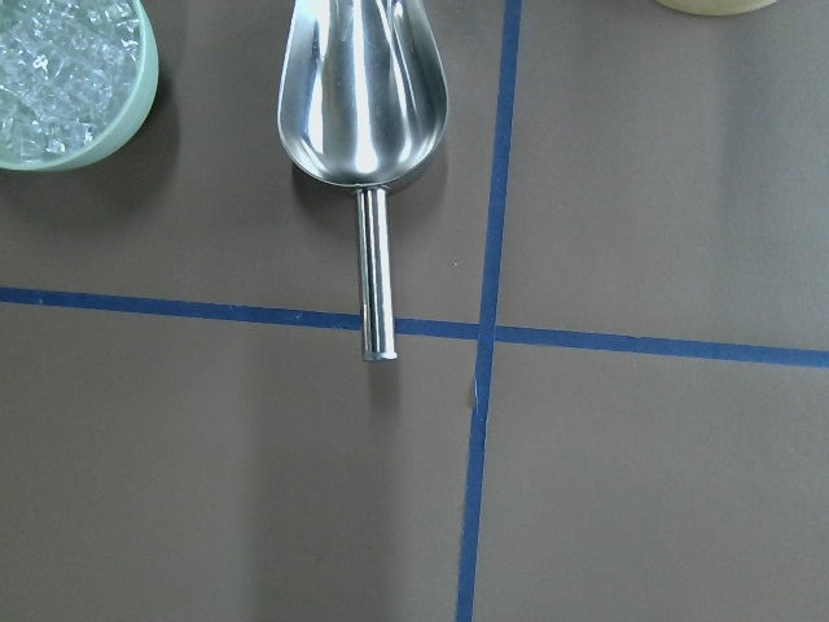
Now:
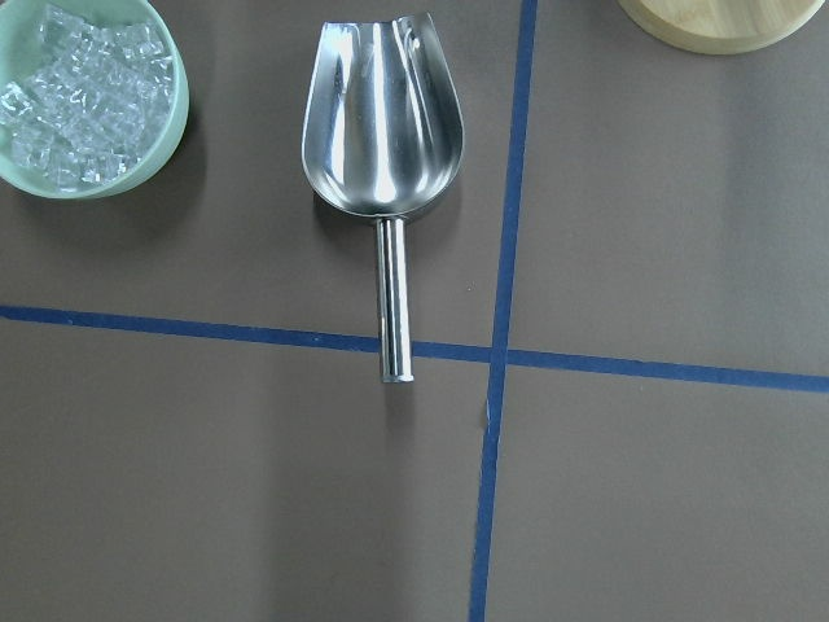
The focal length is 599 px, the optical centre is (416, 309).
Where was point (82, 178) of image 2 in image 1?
[46, 148]
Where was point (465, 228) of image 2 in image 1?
[451, 200]
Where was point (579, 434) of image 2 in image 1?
[570, 412]
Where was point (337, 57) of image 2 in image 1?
[314, 21]
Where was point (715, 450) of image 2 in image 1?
[709, 427]
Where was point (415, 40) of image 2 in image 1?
[397, 3]
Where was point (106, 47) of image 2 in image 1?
[70, 9]
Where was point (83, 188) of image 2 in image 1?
[47, 159]
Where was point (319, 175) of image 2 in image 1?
[296, 144]
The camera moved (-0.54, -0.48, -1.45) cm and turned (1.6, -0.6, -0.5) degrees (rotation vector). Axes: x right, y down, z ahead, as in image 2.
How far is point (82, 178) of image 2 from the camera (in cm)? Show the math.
In image 1: (46, 148)
Lens distortion: small
Corrected for the turn = (46, 148) rotated by (-1.6, 0.6, 0.5) degrees = (59, 164)
Disparity in x = 59 - 82 = -23 px
Pixels from centre = 59 - 416 = -357 px
Depth = (focal length · move right - pixels from centre · move ahead) / disparity = (599 · (-0.54) - (-357) · (-1.45)) / (-23) = (-323.46 - 517.65) / (-23) = -841.11 / (-23) = 36.6 cm
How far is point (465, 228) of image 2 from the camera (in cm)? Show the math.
In image 1: (451, 200)
Lens distortion: small
Corrected for the turn = (451, 200) rotated by (-1.6, 0.6, 0.5) degrees = (458, 217)
Disparity in y = 217 - 228 = -11 px
Pixels from centre = 217 - 309 = -92 px
Depth = (focal length · move down - pixels from centre · move ahead) / disparity = (599 · (-0.48) - (-92) · (-1.45)) / (-11) = (-287.52 - 133.4) / (-11) = -420.92 / (-11) = 38.3 cm
